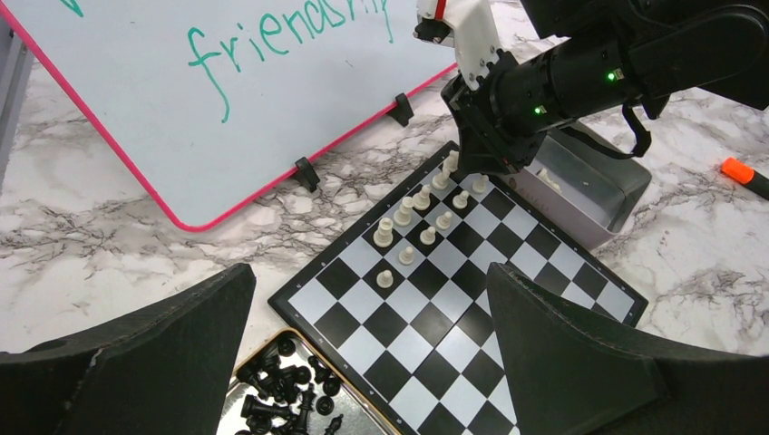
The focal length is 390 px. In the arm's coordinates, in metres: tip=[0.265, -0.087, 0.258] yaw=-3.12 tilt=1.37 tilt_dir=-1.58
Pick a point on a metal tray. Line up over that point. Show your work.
Metal tray: pixel (364, 414)
Spot straight below the gripper: (342, 365)
Offset right in the image ≈ 0.021 m
Offset up in the image ≈ -0.038 m
Image right, in the arm's axes = (cos(yaw), sin(yaw)) = (cos(-3.12), sin(-3.12)) = (-1.000, -0.022)
Image up, in the arm's axes = (-sin(yaw), cos(yaw)) = (0.022, -1.000)
Move = offset right * image right + offset up * image up = 0.021 * (-1.000, -0.022) + (-0.038) * (0.022, -1.000) = (-0.022, 0.038) m
Goal = tip + move = (0.265, -0.087) + (-0.022, 0.038) = (0.243, -0.049) m
Length of the move = sqrt((-0.022)^2 + 0.038^2) = 0.044 m
Lined up before moving (within 0.02 m)? 0.044 >= 0.02, so no
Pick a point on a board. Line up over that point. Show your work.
Board: pixel (407, 337)
Spot straight below the gripper: (342, 365)
Offset right in the image ≈ 0.059 m
Offset up in the image ≈ 0.026 m
Image right, in the arm's axes = (cos(yaw), sin(yaw)) = (cos(-3.12), sin(-3.12)) = (-1.000, -0.022)
Image up, in the arm's axes = (-sin(yaw), cos(yaw)) = (0.022, -1.000)
Move = offset right * image right + offset up * image up = 0.059 * (-1.000, -0.022) + 0.026 * (0.022, -1.000) = (-0.058, -0.027) m
Goal = tip + move = (0.265, -0.087) + (-0.058, -0.027) = (0.207, -0.114) m
Length of the move = sqrt((-0.058)^2 + (-0.027)^2) = 0.064 m
Lined up before moving (within 0.02 m)? 0.064 >= 0.02, so no
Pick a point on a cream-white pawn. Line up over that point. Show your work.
Cream-white pawn: pixel (383, 236)
Spot straight below the gripper: (342, 365)
Offset right in the image ≈ 0.035 m
Offset up in the image ≈ 0.122 m
Image right, in the arm's axes = (cos(yaw), sin(yaw)) = (cos(-3.12), sin(-3.12)) = (-1.000, -0.022)
Image up, in the arm's axes = (-sin(yaw), cos(yaw)) = (0.022, -1.000)
Move = offset right * image right + offset up * image up = 0.035 * (-1.000, -0.022) + 0.122 * (0.022, -1.000) = (-0.032, -0.123) m
Goal = tip + move = (0.265, -0.087) + (-0.032, -0.123) = (0.233, -0.210) m
Length of the move = sqrt((-0.032)^2 + (-0.123)^2) = 0.127 m
Lined up before moving (within 0.02 m)? 0.127 >= 0.02, so no
